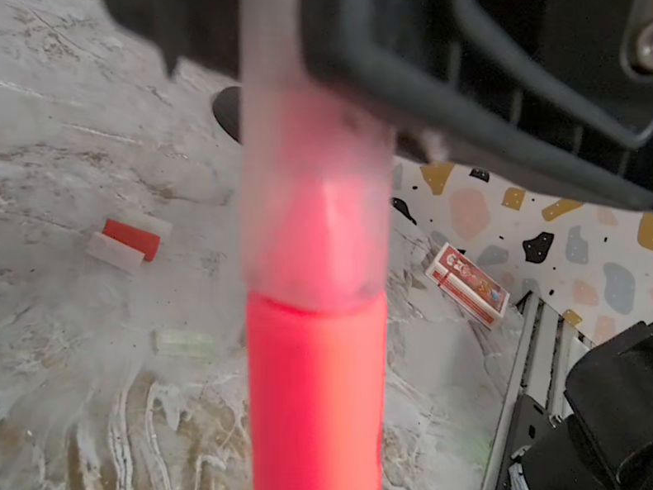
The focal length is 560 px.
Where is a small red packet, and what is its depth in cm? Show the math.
Pixel: (463, 279)
Edges: (434, 257), (503, 315)
Size in the image = sqrt((503 - 434)**2 + (315 - 257)**2) = 90 px
Real size ~ 9.2 cm
Depth = focal length * real size / size in the image = 560 * 9.2 / 90 = 57.2 cm
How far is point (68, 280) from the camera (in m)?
0.351
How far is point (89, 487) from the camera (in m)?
0.272
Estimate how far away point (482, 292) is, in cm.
59.1
